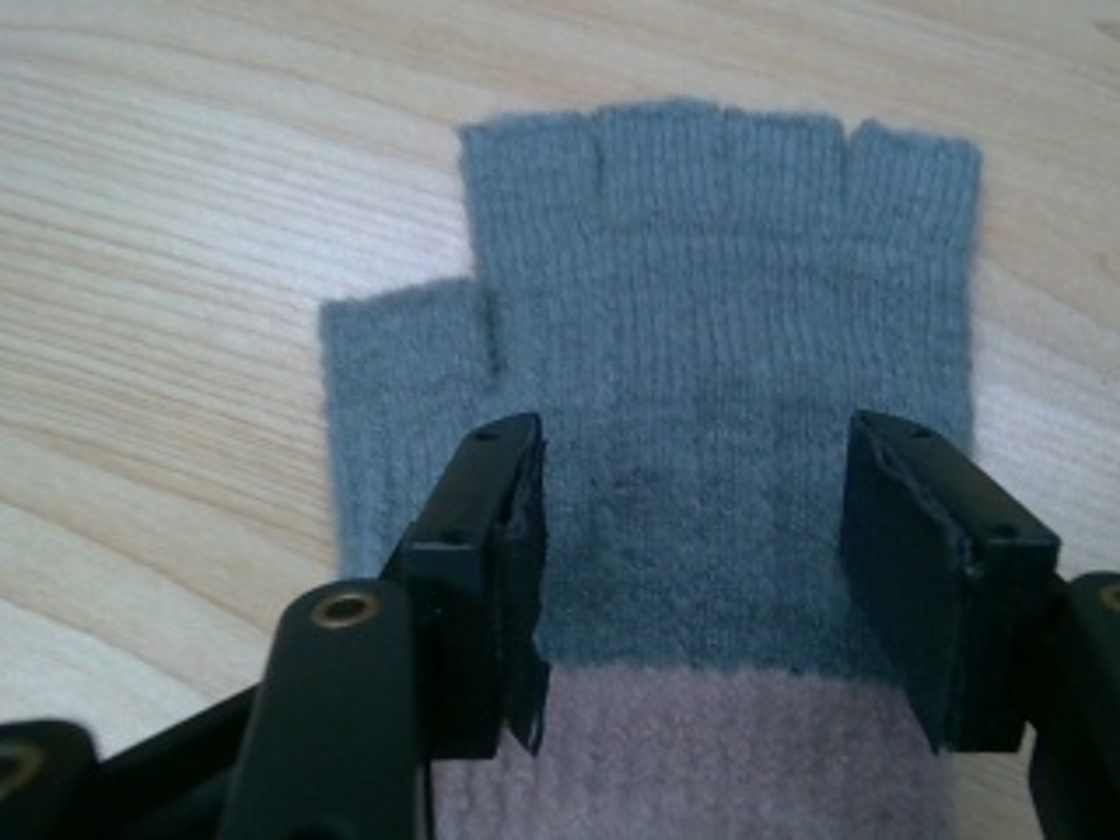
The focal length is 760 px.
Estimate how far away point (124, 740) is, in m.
0.118
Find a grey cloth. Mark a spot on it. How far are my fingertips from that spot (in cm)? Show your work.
Where the fingertips would meet: pixel (692, 464), depth ≈ 11.2 cm
Grey cloth: pixel (712, 299), depth ≈ 12.7 cm
Ahead = object depth - fingertip depth = 12.7 - 11.2 = 1.5 cm
Right of the fingertips ≈ 0.4 cm
Down from the fingertips ≈ -2.7 cm
Straight-line distance = √(ahead² + right² + down²) = √(1.5² + 0.4² + (-2.7)²) = 3.1 cm
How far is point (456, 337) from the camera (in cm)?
12.5
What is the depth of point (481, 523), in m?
0.072
